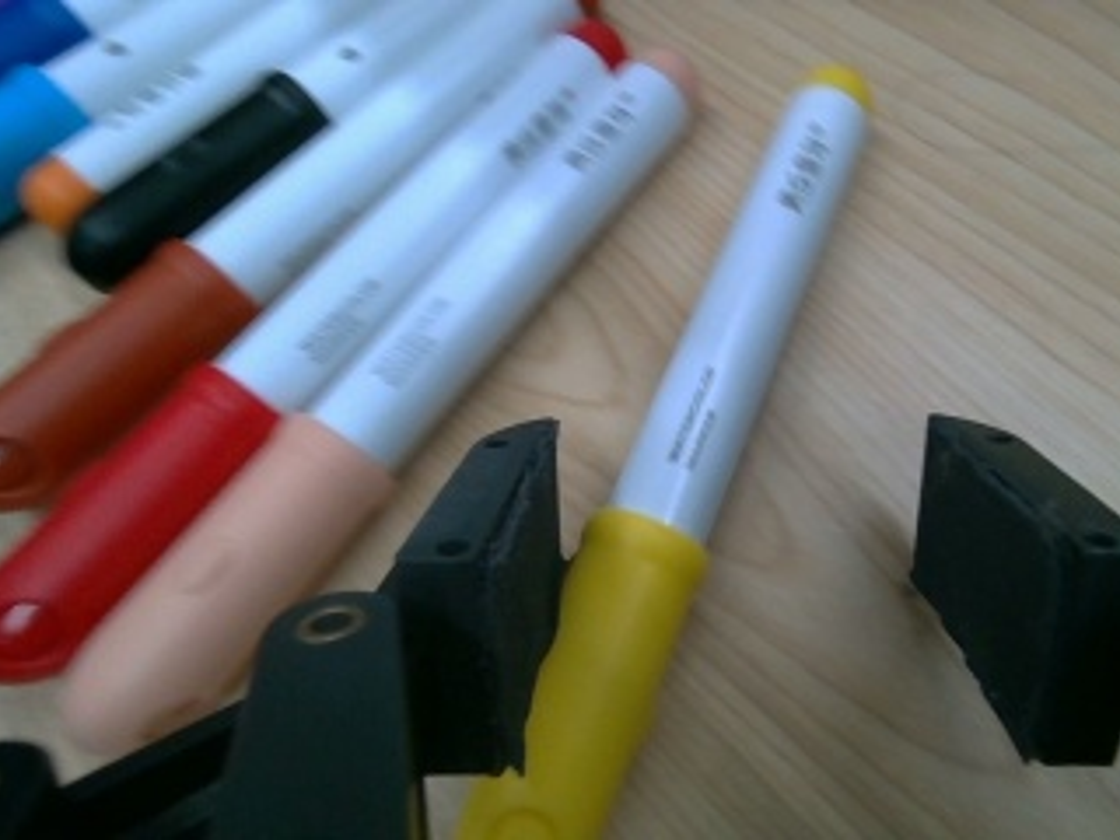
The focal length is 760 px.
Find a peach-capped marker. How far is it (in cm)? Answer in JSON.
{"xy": [166, 656], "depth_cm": 9.3}
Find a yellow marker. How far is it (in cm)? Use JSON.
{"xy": [638, 561], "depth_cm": 9.8}
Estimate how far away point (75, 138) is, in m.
0.13
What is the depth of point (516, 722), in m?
0.07
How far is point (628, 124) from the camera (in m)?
0.13
